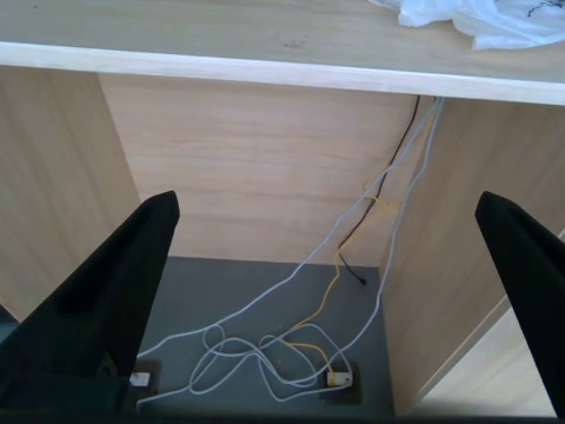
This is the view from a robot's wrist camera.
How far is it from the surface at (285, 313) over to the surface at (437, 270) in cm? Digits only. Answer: 56.9
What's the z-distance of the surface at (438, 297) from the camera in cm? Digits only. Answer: 85.5
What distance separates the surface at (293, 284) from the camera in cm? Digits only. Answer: 134.3
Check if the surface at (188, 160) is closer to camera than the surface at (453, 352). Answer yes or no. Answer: no
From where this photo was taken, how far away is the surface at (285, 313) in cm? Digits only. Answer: 127.8
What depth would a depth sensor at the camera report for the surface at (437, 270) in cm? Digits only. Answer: 87.2
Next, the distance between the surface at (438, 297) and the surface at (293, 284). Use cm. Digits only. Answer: 58.1
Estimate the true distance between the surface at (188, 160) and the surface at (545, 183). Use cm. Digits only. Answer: 84.9
